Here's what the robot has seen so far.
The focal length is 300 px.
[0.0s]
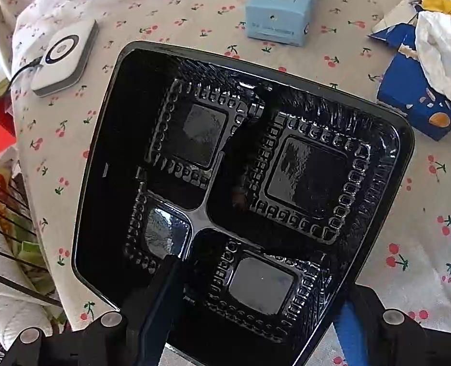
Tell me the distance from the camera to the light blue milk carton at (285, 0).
193 mm

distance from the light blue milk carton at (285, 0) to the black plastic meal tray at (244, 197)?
172 mm

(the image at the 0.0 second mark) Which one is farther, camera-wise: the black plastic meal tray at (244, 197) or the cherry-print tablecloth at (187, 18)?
The cherry-print tablecloth

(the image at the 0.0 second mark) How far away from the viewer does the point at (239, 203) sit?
110 mm

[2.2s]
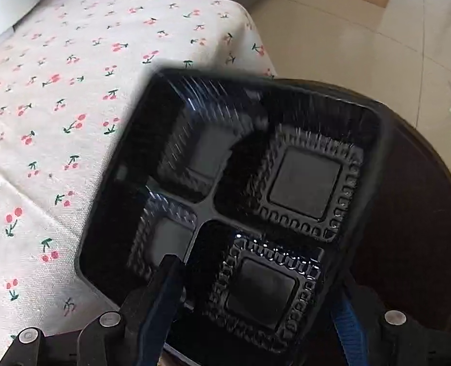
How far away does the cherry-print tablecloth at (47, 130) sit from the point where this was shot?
181 mm

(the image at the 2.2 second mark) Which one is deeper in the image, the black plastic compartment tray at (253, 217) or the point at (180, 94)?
The point at (180, 94)

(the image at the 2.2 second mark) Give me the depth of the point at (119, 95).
192 mm

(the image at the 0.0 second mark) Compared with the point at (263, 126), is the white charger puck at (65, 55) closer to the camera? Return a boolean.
False

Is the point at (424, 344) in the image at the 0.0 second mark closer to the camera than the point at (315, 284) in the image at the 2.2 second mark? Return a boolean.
True

